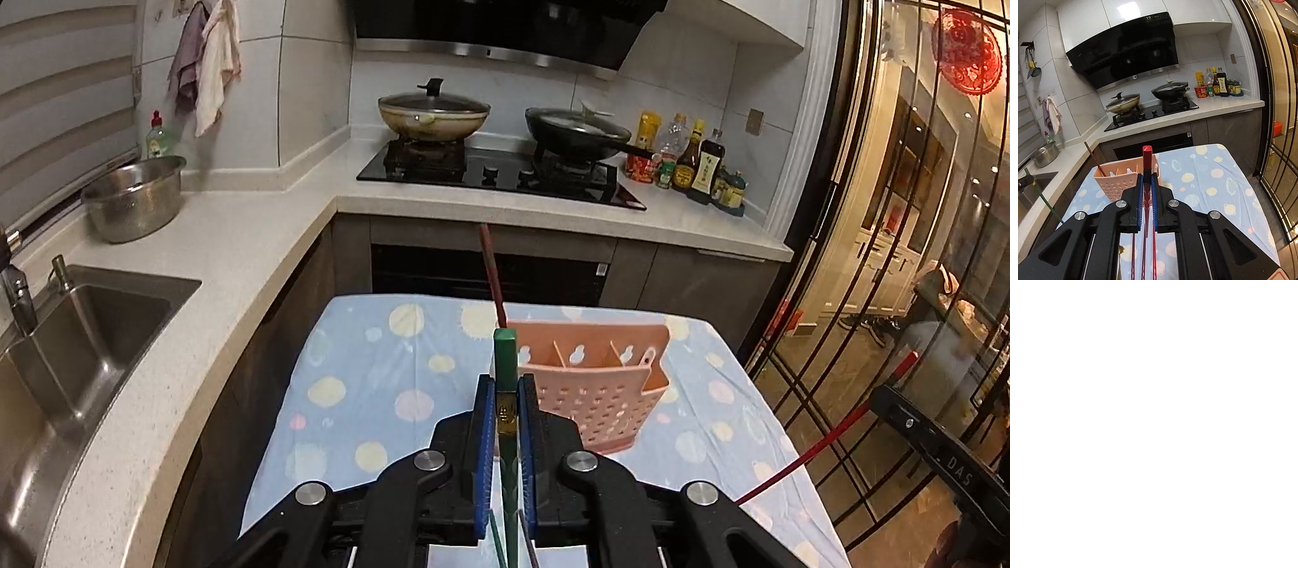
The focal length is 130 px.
1. What's the z-distance of the red chopstick at pixel [1147, 157] from the camera? Report lengths in millimetres.
Approx. 109 millimetres
2. Is it pixel [1123, 90] or pixel [1140, 152] that's closer to the camera?
Pixel [1140, 152]
3. From this vantage point, how far off is pixel [1126, 158]? Report lengths in millimetres.
Approx. 1015 millimetres
4. what is distance of pixel [1139, 250] to the camera
Report lengths in millimetres.
Approx. 249 millimetres
5. Which is at less depth: pixel [1248, 69] or pixel [1132, 75]?
Pixel [1248, 69]
6. The red chopstick at pixel [1147, 157] and pixel [1140, 152]: distance? Report lengths in millimetres.
Approx. 888 millimetres
7. Find the distance between pixel [1097, 77] and the camera. Report lengths in millimetres.
Approx. 1133 millimetres
